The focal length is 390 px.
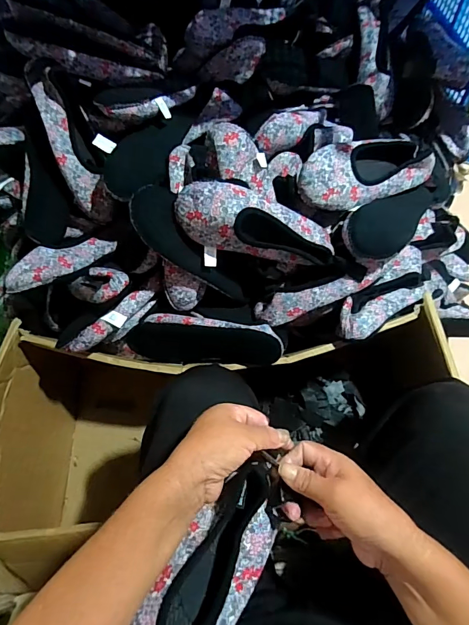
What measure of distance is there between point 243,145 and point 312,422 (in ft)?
1.730

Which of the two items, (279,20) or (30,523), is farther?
(279,20)

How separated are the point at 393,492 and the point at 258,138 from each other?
1.715ft

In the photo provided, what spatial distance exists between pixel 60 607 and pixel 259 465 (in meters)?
0.191

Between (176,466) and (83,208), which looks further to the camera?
(83,208)

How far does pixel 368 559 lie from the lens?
0.340 meters

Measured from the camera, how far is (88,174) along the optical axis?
652mm

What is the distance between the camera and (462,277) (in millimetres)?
884

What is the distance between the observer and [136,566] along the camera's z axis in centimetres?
31.1

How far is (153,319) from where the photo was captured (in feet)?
2.113

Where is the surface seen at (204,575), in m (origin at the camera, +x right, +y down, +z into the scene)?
(-0.028, 0.247, 0.367)

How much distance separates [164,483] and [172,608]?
12.3 cm

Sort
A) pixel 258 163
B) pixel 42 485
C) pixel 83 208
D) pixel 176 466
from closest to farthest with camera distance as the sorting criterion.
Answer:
1. pixel 176 466
2. pixel 258 163
3. pixel 83 208
4. pixel 42 485

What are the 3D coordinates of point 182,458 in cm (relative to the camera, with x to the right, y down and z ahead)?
(-4.6, 12.7, 34.2)

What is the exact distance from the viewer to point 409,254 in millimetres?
677

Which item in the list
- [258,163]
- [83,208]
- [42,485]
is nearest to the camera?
[258,163]

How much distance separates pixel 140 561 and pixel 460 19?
1096 millimetres

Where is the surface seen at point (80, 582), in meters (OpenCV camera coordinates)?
(-0.117, 0.205, 0.297)

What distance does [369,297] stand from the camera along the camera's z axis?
664 millimetres

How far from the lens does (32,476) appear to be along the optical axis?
717mm

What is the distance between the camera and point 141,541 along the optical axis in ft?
1.031

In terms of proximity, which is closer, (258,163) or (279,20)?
(258,163)

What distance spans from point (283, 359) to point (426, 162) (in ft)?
1.377
